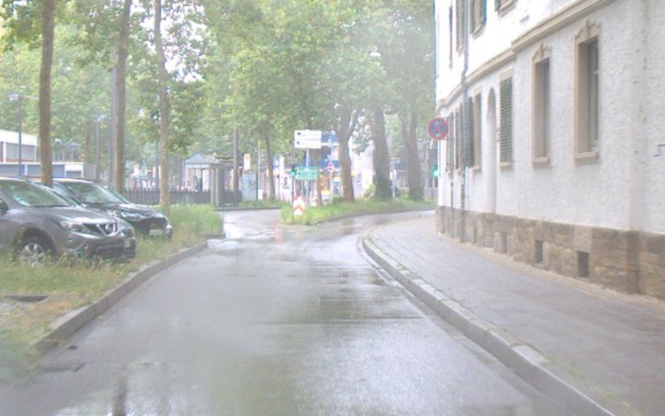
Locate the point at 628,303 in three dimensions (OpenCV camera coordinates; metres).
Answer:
(3.45, 1.06, 15.89)

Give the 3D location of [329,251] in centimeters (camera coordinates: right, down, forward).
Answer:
(-17, 208, 6882)

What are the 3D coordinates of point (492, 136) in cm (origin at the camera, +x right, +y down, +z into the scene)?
(343, -146, 2907)

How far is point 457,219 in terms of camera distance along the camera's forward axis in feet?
118

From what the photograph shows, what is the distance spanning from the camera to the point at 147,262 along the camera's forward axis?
24.4m

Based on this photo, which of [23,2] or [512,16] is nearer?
[512,16]

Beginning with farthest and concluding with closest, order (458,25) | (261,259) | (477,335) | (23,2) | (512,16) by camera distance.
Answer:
(261,259) → (458,25) → (23,2) → (512,16) → (477,335)

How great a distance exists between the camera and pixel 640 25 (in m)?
16.8

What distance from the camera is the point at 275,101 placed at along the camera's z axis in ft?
238

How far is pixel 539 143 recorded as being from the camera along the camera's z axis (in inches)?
898

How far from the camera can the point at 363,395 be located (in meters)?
10.5

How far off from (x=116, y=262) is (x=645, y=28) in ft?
27.2

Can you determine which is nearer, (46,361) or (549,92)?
(46,361)

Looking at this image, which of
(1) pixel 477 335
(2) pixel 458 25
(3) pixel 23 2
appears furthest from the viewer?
(2) pixel 458 25

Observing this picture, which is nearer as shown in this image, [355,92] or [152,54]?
[152,54]

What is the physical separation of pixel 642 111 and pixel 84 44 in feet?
79.4

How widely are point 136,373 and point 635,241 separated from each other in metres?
7.41

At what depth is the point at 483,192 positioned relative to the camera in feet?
99.1

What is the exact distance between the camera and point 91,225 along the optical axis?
21.7 metres

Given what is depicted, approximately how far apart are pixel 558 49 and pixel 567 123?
1298mm

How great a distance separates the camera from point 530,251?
23420mm

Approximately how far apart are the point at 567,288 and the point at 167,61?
100 feet

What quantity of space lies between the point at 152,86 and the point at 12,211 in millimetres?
25731
